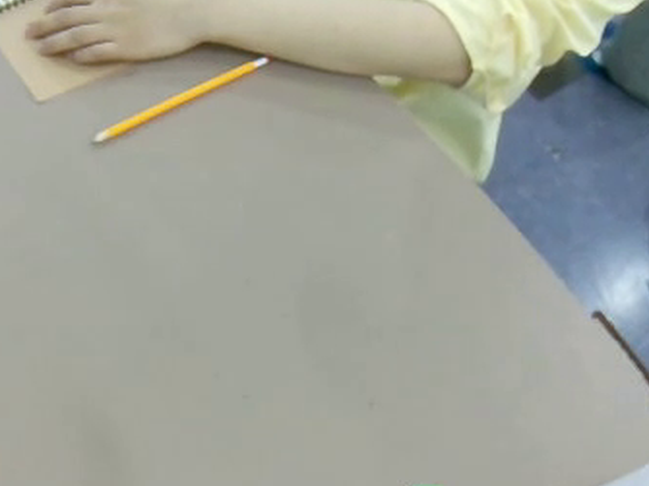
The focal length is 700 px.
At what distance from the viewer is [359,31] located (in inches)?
23.87

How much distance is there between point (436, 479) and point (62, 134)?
1.313ft

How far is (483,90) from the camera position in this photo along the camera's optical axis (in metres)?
0.651

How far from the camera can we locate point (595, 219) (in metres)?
1.870

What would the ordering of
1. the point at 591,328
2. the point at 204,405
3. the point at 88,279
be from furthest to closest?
1. the point at 591,328
2. the point at 88,279
3. the point at 204,405

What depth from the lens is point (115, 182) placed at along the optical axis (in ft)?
1.772

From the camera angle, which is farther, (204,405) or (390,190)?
(390,190)

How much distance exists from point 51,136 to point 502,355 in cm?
40.4

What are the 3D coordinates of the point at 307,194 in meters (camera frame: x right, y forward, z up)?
(-0.014, 0.569, 0.039)

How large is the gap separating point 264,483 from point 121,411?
108 mm

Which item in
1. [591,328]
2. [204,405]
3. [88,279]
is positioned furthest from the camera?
[591,328]

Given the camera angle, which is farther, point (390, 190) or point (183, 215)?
point (390, 190)

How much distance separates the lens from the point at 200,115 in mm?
590

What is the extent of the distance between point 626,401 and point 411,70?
34.0cm

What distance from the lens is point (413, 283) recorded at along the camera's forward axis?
1.794 feet

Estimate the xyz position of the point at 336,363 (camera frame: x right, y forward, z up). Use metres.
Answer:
(0.009, 0.500, -0.085)

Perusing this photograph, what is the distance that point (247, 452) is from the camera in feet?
1.485

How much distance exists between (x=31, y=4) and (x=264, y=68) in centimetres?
24.1

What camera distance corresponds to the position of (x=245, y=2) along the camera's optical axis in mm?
607

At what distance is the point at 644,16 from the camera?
1.912 meters

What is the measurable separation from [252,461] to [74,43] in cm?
39.1

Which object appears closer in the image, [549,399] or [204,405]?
[204,405]

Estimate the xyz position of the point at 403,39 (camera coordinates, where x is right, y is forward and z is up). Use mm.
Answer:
(73, 605, 179)
